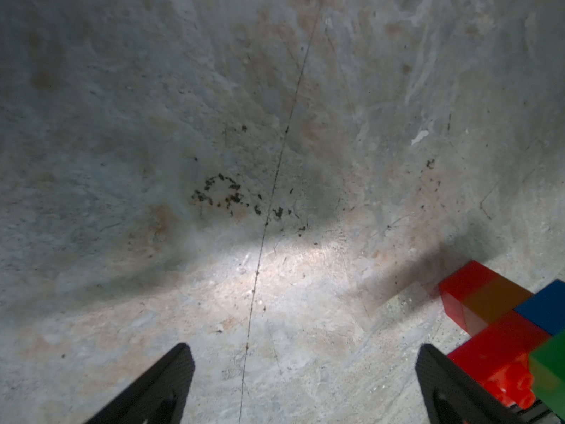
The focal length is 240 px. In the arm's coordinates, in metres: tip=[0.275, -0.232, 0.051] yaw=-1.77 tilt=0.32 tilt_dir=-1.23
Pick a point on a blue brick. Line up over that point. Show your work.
Blue brick: pixel (561, 304)
Where the gripper would land: (284, 288)
Gap right in the image ~ 0.149 m
Gap up in the image ~ -0.009 m
Image right, in the arm's axes = (cos(yaw), sin(yaw)) = (cos(-1.77), sin(-1.77)) = (-0.198, -0.980)
Image up, in the arm's axes = (-sin(yaw), cos(yaw)) = (0.980, -0.198)
Move = gap right * image right + gap up * image up = 0.149 * (-0.198, -0.980) + (-0.009) * (0.980, -0.198) = (-0.038, -0.144) m
Goal = tip + move = (0.275, -0.232) + (-0.038, -0.144) = (0.237, -0.376) m
Length of the move = sqrt((-0.038)**2 + (-0.144)**2) = 0.149 m
Already lined up (within 0.02 m)? 0.149 >= 0.02, so no
